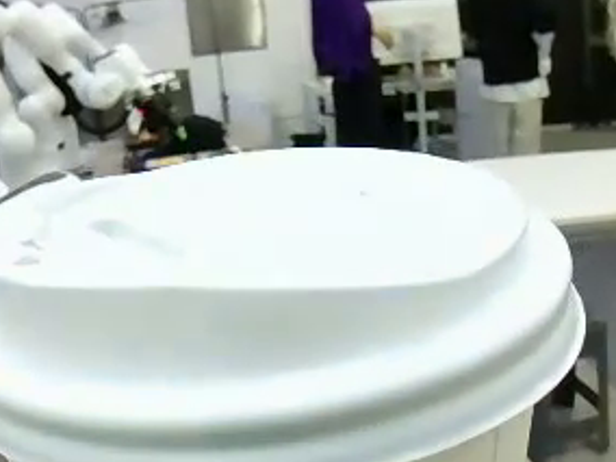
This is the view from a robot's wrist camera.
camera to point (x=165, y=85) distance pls Roughly 226.7 centimeters from the viewpoint.
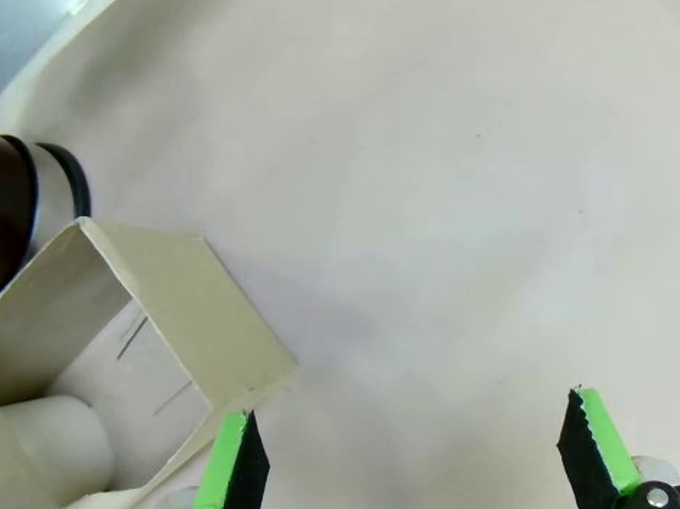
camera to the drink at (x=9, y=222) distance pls Roughly 22.6 centimeters from the viewpoint.
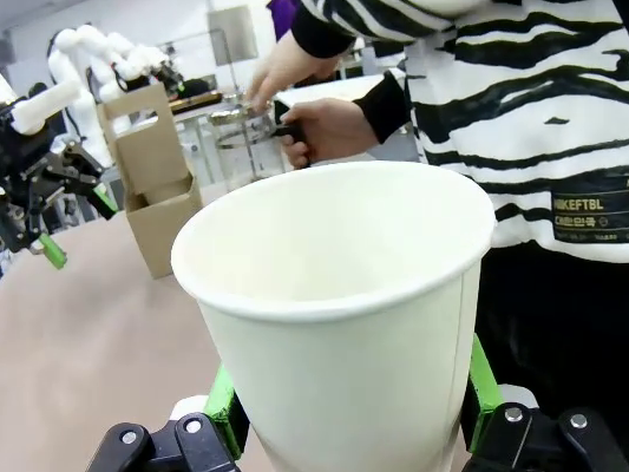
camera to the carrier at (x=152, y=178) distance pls Roughly 55.5 centimeters from the viewpoint.
